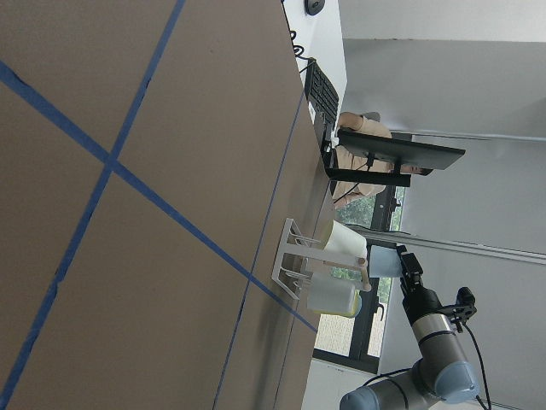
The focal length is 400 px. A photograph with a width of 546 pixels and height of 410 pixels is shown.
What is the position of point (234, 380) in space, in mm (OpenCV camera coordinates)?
(-66, 292, 668)

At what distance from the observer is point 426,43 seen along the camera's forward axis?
86.30 inches

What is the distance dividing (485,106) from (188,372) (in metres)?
2.66

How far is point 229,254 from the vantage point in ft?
1.90

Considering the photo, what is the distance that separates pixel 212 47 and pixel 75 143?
0.739 feet

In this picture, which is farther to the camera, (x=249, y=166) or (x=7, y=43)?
(x=249, y=166)

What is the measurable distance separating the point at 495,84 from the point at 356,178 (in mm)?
1622

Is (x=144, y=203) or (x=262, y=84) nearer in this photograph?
(x=144, y=203)

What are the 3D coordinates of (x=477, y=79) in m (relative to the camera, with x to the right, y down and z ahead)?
(1.209, -0.756, 2.348)

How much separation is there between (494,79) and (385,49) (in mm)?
667

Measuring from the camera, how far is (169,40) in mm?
375

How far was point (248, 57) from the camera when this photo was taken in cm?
54.4

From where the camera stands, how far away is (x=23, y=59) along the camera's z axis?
243 millimetres

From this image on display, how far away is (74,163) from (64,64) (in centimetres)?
6.9

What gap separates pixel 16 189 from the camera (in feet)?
0.82

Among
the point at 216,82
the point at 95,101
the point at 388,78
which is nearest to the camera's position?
the point at 95,101

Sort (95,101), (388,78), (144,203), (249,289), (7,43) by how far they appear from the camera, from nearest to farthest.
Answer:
(7,43) < (95,101) < (144,203) < (249,289) < (388,78)

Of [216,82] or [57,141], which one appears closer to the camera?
[57,141]

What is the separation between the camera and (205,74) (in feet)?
1.46

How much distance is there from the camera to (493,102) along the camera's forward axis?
249.2 cm

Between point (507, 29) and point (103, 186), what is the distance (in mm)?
2389

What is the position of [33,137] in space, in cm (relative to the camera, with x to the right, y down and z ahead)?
(-15.6, -4.6, 25.7)

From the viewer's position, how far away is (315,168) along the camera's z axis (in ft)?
3.29
